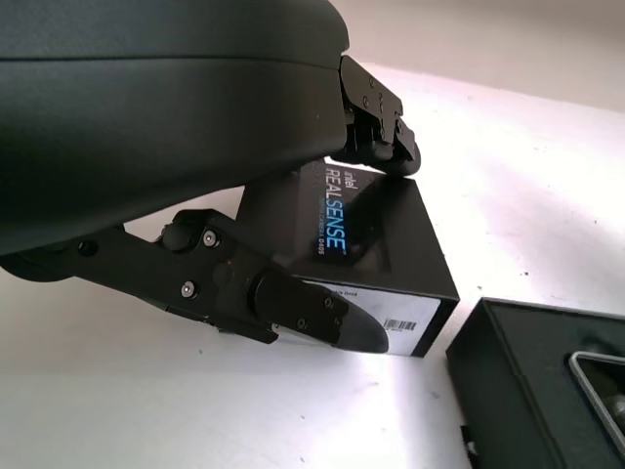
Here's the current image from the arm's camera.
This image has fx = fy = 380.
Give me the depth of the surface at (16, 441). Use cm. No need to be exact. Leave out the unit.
12
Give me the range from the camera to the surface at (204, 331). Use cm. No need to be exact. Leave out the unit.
17
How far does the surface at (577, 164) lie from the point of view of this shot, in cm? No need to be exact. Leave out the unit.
36
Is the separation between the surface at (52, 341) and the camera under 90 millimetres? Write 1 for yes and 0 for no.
0
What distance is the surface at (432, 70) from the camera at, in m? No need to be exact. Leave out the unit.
0.54
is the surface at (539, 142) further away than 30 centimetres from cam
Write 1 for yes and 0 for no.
1
